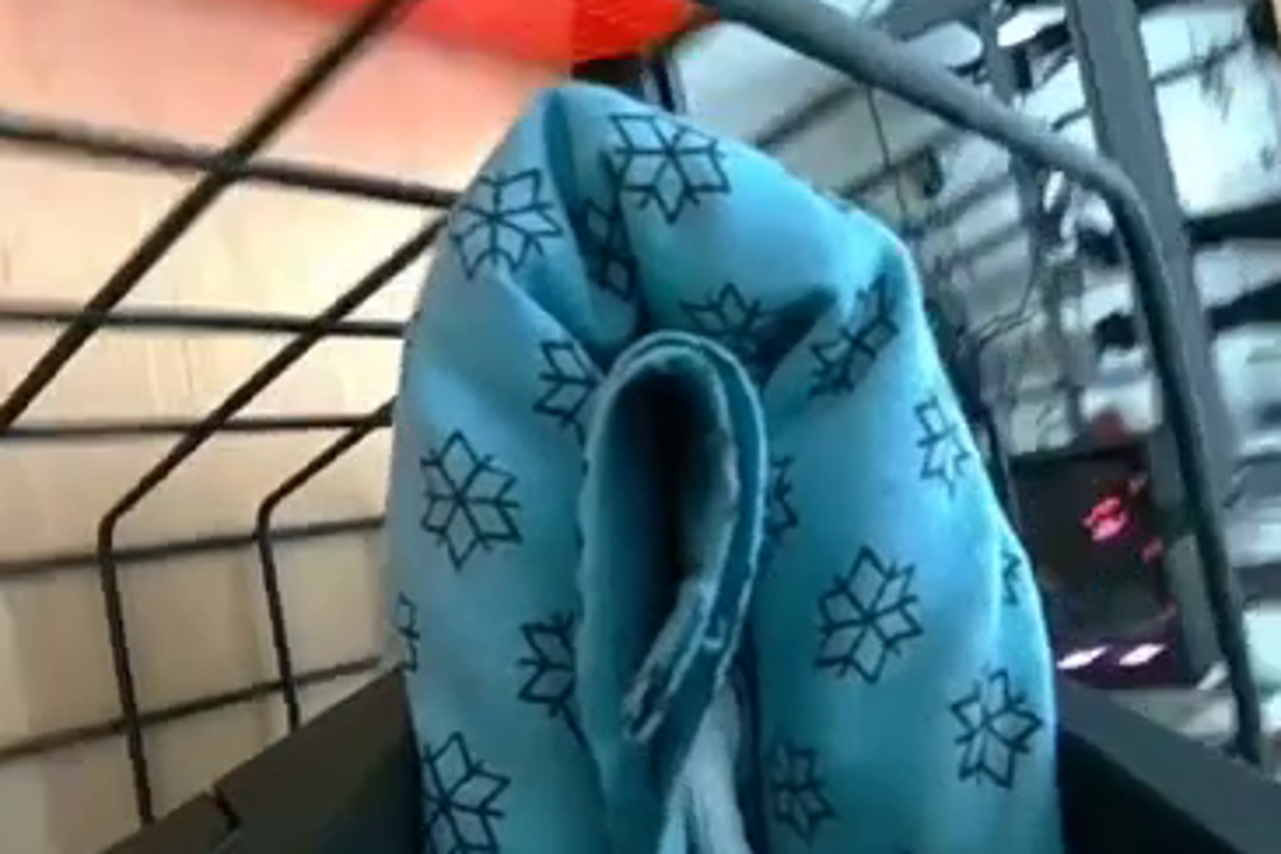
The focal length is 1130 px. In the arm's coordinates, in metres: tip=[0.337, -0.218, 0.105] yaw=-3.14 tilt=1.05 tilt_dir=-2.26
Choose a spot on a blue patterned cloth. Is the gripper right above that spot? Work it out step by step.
Blue patterned cloth: pixel (694, 568)
Spot straight below the gripper: (160, 780)
Error right in the picture ≈ -0.025 m, after correcting for the viewing angle (in raw pixels, the point is right of the landing spot)
Error up in the picture ≈ 0.002 m
Picture right, in the arm's axes = (cos(yaw), sin(yaw)) = (cos(-3.14), sin(-3.14)) = (-1.000, -0.002)
Picture up, in the arm's axes = (-sin(yaw), cos(yaw)) = (0.002, -1.000)
Move = error right * picture right + error up * picture up = -0.025 * (-1.000, -0.002) + 0.002 * (0.002, -1.000) = (0.025, -0.002) m
Goal = tip + move = (0.337, -0.218) + (0.025, -0.002) = (0.362, -0.220) m
Distance to move = sqrt(0.025^2 + (-0.002)^2) = 0.025 m
Lined up (within 0.02 m)? 0.025 >= 0.02, so no
